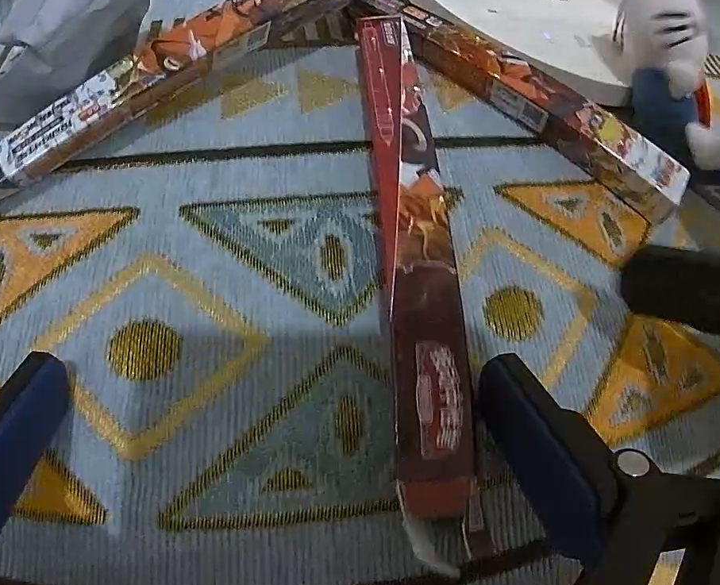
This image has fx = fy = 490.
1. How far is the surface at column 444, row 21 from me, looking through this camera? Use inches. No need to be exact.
roughly 6 inches
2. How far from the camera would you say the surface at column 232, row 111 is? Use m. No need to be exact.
roughly 0.14 metres
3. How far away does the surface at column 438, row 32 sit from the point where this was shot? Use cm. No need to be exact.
roughly 15 centimetres
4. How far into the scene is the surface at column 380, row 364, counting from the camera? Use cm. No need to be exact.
roughly 11 centimetres
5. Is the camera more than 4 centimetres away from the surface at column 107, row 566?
yep
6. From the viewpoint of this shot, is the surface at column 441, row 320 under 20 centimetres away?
yep
